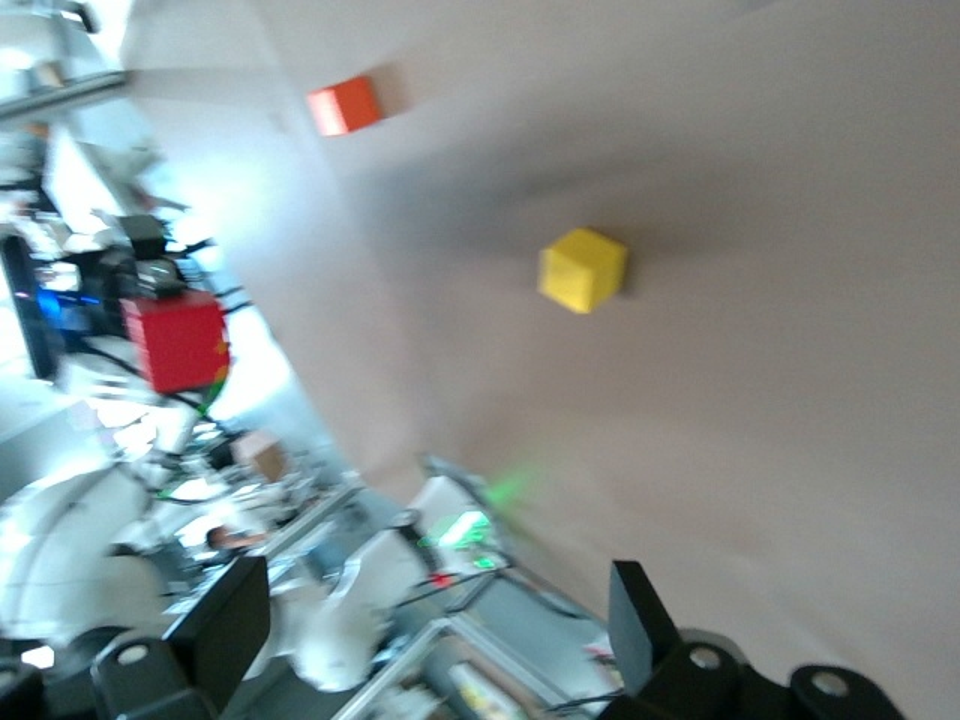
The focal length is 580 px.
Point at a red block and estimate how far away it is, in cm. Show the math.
Pixel: (345, 108)
Edge pixels: (313, 117), (374, 97)
Size in pixels = sqrt((374 - 313)**2 + (117 - 97)**2) = 64 px
Physical size ~ 7.4 cm
Depth = focal length * physical size / size in pixels = 580 * 7.4 / 64 = 67.1 cm
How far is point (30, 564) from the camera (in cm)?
58.2
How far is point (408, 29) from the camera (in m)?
0.549
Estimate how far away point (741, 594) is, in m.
0.640
